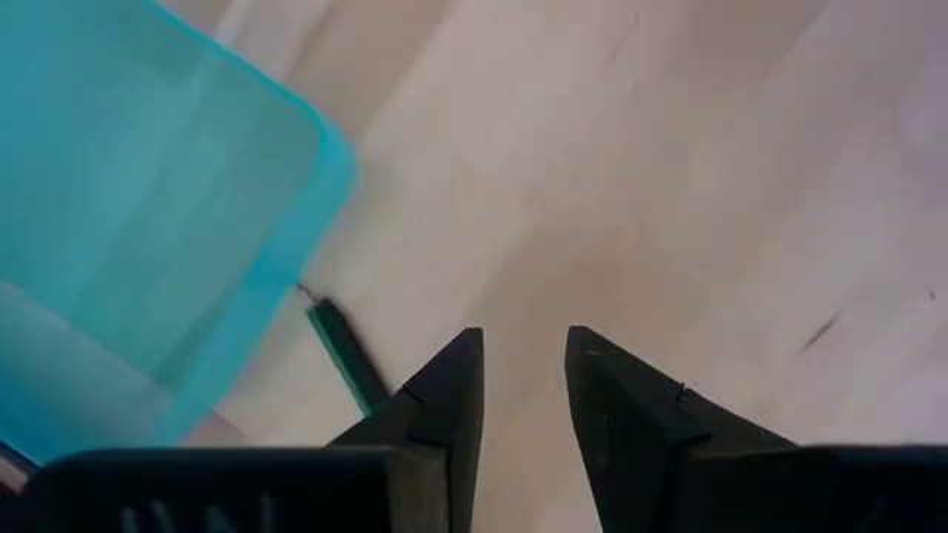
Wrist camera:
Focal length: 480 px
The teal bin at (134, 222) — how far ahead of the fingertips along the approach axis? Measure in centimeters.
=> 15 centimeters.
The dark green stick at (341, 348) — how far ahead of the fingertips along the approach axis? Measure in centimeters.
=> 12 centimeters.
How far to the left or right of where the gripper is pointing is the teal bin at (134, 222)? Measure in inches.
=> Left: 8 inches.
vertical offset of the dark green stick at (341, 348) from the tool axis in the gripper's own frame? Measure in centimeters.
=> Down: 6 centimeters.
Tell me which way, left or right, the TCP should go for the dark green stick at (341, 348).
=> Left.
